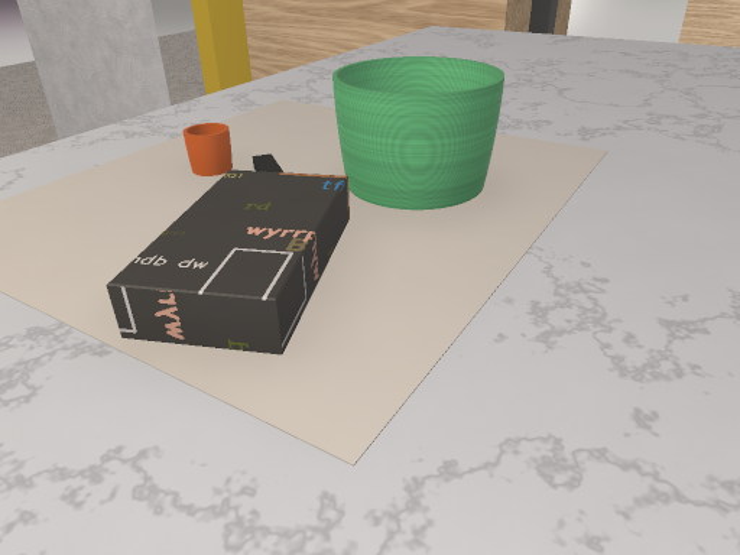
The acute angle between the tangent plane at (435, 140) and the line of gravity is 4 degrees.
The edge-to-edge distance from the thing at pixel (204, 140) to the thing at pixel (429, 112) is 3.5 inches.
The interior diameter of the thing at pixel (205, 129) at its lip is 1.1 inches.
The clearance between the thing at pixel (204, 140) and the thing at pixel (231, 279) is 2.8 inches.
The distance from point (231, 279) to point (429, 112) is 6.5 inches.
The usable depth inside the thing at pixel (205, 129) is 0.9 inches.
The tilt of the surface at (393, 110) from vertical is 2 degrees.
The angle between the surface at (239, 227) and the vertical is 90 degrees.
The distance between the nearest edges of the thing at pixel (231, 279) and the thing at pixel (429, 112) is 0.9 inches.
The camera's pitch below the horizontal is 31 degrees.
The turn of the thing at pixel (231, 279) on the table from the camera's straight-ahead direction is 11 degrees.
